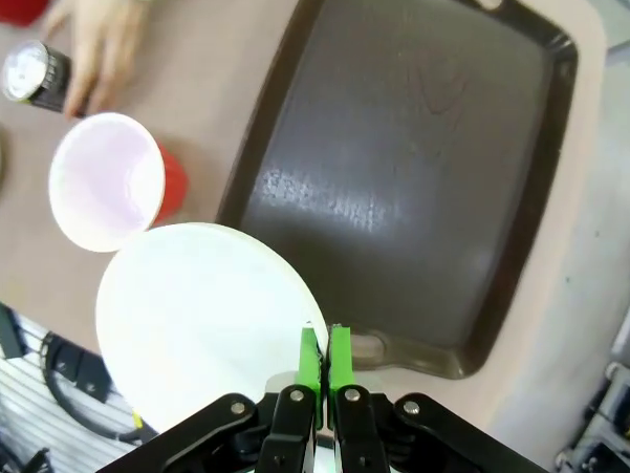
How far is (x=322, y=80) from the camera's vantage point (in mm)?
329

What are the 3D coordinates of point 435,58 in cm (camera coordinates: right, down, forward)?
(11.5, -17.2, 32.7)

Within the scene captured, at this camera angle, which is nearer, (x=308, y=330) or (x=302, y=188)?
(x=308, y=330)

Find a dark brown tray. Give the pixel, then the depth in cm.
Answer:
[411,167], 33.9 cm

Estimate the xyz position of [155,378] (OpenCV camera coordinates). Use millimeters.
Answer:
(-90, 79, 191)

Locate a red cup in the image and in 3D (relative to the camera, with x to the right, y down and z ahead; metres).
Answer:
(108,181), at (-0.182, -0.049, 0.301)

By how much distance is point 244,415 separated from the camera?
9.2 cm

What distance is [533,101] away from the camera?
1.094 feet

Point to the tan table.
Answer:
(213,93)

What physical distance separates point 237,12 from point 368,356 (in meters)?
0.359

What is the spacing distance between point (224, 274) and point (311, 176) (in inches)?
7.12

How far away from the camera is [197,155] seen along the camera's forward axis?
13.34 inches

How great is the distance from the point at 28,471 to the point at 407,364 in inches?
24.03

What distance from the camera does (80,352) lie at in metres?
0.499

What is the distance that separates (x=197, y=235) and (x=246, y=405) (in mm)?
96

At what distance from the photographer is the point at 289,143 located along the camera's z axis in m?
0.336

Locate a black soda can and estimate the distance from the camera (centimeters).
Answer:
(28, 73), 21.9 centimeters

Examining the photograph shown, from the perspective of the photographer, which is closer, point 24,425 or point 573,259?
point 24,425

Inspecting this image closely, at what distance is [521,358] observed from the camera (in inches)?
14.50

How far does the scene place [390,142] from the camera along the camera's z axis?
336 millimetres

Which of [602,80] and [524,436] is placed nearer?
[602,80]

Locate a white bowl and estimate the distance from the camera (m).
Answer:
(202,324), 0.188 m
